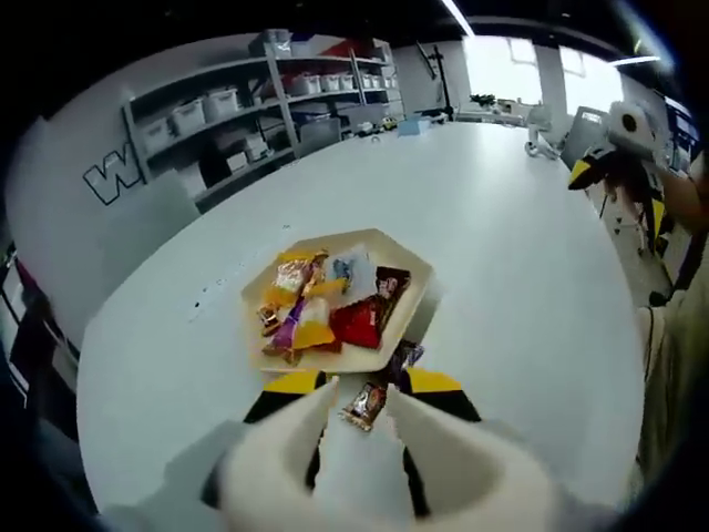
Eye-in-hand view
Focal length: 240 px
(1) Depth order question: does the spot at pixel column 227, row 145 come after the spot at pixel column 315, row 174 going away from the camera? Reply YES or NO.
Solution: YES
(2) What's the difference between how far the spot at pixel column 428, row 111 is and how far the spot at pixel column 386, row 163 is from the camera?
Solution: Depth difference is 0.68 m.
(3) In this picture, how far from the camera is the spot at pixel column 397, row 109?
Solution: Around 3.77 m.
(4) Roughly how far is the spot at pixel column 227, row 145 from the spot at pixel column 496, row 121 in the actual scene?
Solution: About 3.33 m.
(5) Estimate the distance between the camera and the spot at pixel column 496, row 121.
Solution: Looks like 2.31 m.
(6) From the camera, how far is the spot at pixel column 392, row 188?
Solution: It's 0.49 m away.
